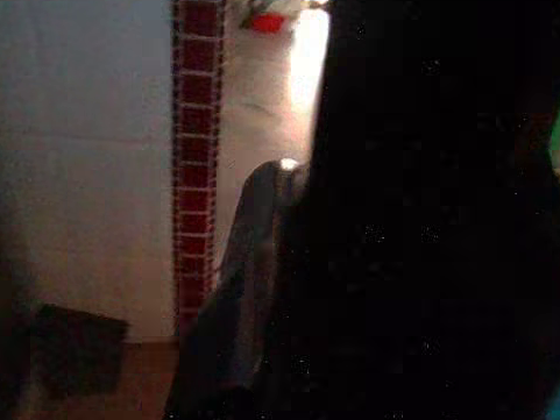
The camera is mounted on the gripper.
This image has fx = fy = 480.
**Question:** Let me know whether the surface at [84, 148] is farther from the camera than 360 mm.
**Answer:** Yes

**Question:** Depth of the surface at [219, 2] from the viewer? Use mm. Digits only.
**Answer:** 602

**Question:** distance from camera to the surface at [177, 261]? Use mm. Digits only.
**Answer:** 861

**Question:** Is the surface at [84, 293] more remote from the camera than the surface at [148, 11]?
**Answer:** Yes

